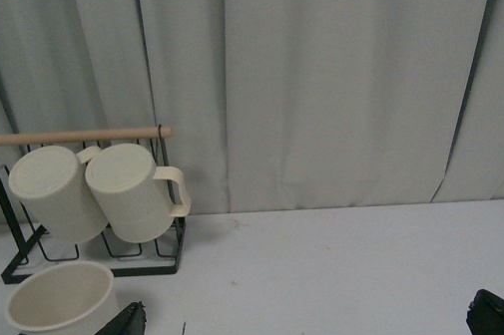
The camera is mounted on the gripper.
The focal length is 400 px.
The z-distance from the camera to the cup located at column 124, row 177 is 422 millimeters.
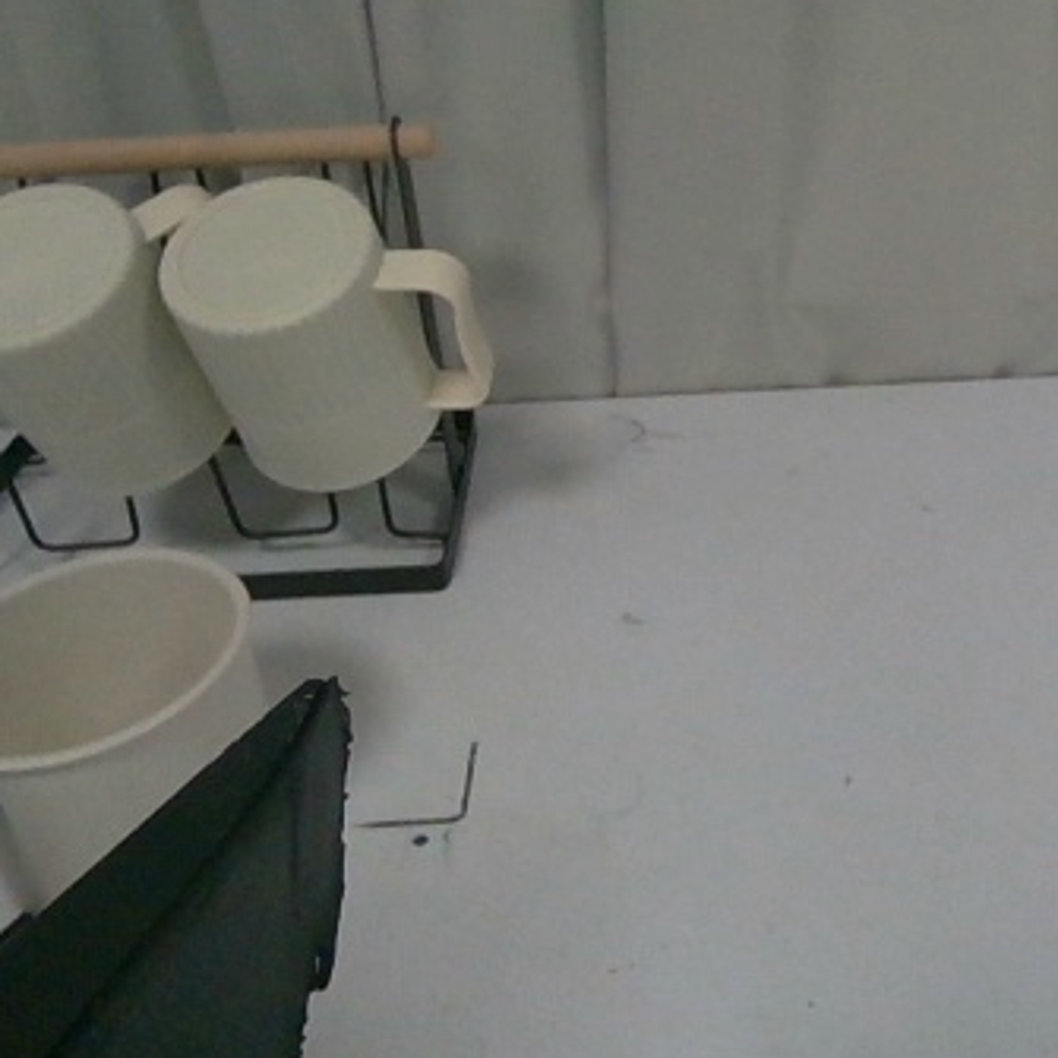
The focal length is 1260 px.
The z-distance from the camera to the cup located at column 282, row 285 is 422 millimeters.
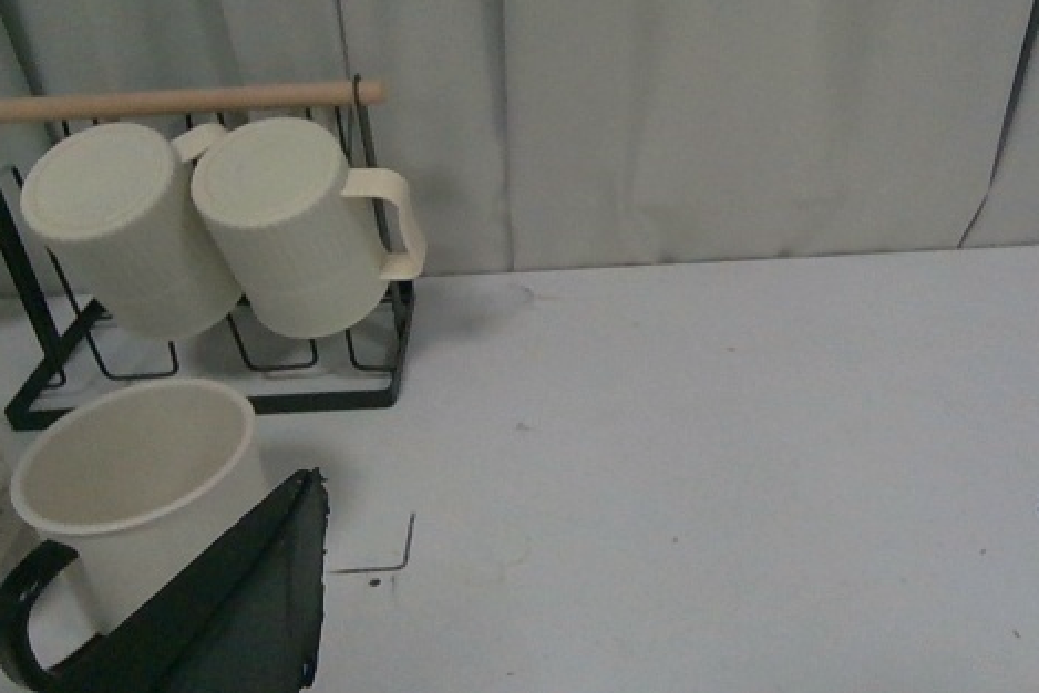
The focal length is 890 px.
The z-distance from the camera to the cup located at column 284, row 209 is 417 millimeters.
